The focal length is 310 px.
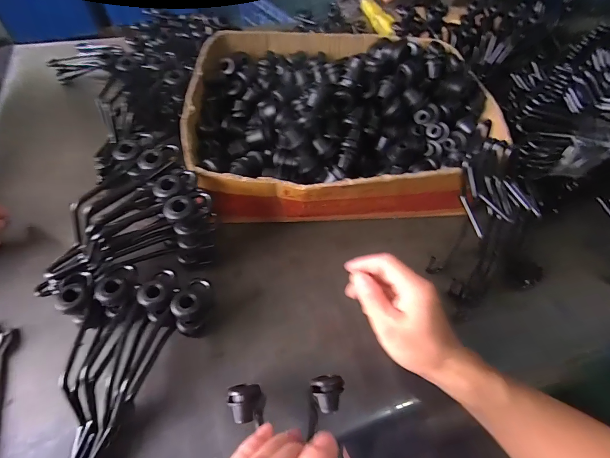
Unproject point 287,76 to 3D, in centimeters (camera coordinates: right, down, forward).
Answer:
(-2.8, -24.6, 50.3)

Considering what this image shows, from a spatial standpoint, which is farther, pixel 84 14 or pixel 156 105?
pixel 84 14

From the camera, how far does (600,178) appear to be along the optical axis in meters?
0.472

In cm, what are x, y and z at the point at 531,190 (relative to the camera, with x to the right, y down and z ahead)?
(36.3, -6.2, 49.8)

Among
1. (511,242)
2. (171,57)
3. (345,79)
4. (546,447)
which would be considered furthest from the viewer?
(171,57)

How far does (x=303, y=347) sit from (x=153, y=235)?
23.6cm

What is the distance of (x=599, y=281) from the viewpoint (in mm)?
442

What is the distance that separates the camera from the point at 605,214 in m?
0.482

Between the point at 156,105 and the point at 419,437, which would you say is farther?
the point at 156,105

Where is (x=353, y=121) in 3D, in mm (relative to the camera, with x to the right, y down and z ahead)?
(67, -147, 426)

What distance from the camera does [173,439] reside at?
0.317 metres

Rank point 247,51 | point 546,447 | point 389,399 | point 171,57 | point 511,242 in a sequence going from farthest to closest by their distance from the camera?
point 247,51
point 171,57
point 511,242
point 389,399
point 546,447

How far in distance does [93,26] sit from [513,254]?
2.758 metres

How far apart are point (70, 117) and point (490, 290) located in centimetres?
76.1

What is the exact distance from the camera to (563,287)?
455 millimetres

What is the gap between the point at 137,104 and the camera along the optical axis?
51.1 centimetres

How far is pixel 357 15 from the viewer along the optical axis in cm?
103.5

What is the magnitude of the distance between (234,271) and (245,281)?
0.020 meters

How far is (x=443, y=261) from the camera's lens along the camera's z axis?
432 mm

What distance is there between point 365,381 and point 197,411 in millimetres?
187

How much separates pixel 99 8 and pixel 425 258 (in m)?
2.654

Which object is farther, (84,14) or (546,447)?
(84,14)

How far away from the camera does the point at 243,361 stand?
0.356 m
